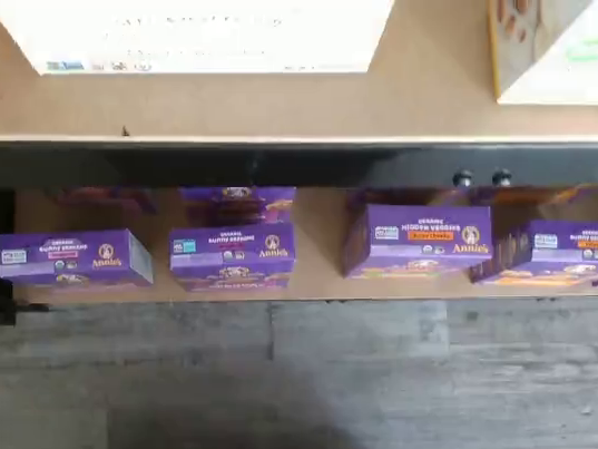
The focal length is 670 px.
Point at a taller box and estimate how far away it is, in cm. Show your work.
Location: (62, 36)
Edge pixels: (12, 37), (380, 37)
Size in the image = 380 − 12 = 368 px
Actual size ≈ 14.1 cm
Distance = focal length × actual size ÷ size in the image = 670 × 14.1 ÷ 368 = 25.7 cm
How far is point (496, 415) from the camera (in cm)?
100.7
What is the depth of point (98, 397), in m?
1.001
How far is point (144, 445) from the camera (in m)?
0.992
